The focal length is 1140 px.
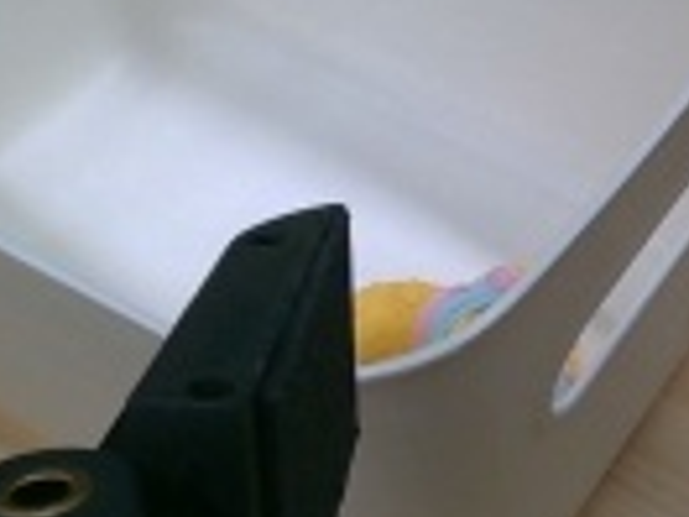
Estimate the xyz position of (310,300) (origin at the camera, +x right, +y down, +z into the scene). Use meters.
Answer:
(-0.002, 0.003, 0.091)

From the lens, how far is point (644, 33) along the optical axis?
0.308 m

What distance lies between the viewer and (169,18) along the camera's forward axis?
43.3 cm

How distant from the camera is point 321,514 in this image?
0.295 ft

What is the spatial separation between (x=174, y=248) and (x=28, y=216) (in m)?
0.053

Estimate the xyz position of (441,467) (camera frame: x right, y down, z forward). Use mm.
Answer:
(17, 36, 195)

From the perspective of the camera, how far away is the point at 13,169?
408 mm

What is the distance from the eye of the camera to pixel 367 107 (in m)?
0.400

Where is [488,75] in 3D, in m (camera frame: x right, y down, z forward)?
(0.047, -0.059, 0.365)

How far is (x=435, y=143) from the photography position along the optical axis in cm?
38.5

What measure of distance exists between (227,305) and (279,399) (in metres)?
0.014

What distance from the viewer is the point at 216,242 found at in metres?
0.378

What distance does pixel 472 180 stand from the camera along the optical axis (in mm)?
374

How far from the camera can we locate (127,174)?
401mm
